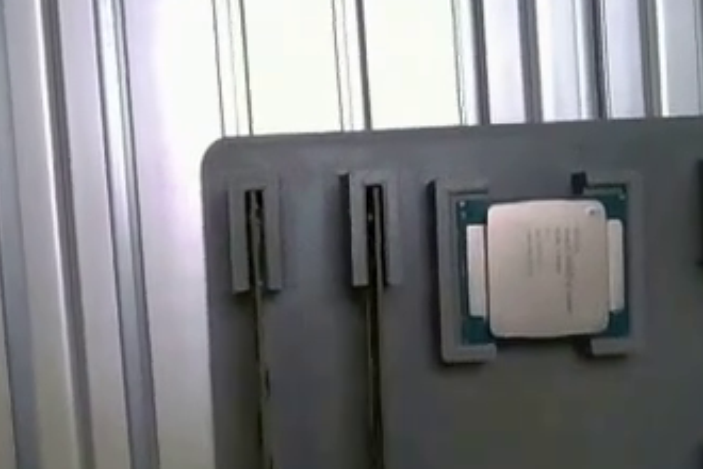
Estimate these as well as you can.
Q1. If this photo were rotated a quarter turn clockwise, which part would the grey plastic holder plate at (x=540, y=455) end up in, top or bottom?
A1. bottom

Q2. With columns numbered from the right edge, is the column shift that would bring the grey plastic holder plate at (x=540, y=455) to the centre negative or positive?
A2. positive

